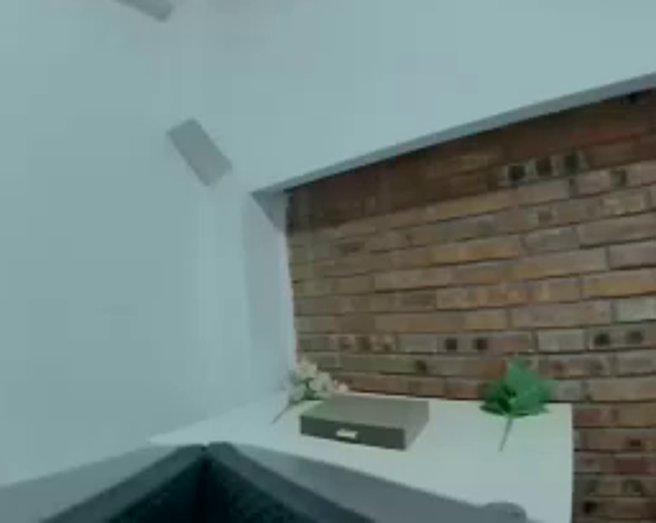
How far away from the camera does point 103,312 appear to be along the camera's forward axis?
0.88 m

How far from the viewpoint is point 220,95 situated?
120.1 centimetres

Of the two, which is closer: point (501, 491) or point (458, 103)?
point (501, 491)

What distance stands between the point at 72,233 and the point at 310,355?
835 mm

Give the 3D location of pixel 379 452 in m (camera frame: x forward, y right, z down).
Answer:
(0.732, 0.113, 0.369)

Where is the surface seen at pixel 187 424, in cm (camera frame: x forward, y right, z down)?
(106.3, -40.3, 50.7)

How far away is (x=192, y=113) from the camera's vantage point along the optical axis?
1092mm

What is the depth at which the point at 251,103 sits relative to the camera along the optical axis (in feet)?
3.99

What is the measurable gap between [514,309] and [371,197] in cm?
50.2

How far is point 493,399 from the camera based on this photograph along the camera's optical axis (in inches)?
35.66

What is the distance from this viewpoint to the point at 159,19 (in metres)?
1.19

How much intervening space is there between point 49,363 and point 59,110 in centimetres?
69.4

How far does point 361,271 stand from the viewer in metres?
1.20

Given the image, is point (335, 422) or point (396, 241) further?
point (396, 241)

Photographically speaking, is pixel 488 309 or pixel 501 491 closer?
pixel 501 491

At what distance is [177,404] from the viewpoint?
1044 millimetres

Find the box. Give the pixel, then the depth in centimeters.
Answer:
(368,424), 76.6 centimeters

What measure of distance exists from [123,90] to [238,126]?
1.327 ft
